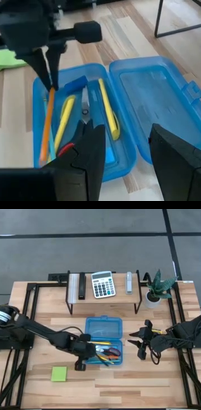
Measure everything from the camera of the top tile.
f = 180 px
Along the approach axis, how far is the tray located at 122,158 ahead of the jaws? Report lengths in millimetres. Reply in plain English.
Along where the gripper points, the separation between its tips and the tray located at 122,158 is 138 mm.
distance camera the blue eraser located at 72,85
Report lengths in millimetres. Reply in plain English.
The z-distance from the camera to the blue eraser located at 72,85 is 366 mm.
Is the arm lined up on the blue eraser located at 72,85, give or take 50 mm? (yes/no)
No.
